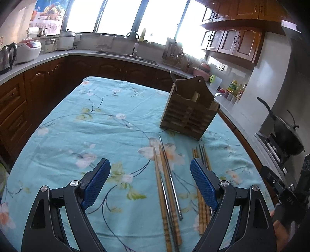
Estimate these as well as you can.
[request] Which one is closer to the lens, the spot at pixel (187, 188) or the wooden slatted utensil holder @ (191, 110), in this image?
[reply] The spot at pixel (187, 188)
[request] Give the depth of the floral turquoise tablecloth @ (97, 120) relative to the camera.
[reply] 30.5cm
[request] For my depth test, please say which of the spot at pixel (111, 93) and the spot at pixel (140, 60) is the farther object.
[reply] The spot at pixel (140, 60)
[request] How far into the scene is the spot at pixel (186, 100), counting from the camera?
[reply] 30.6cm
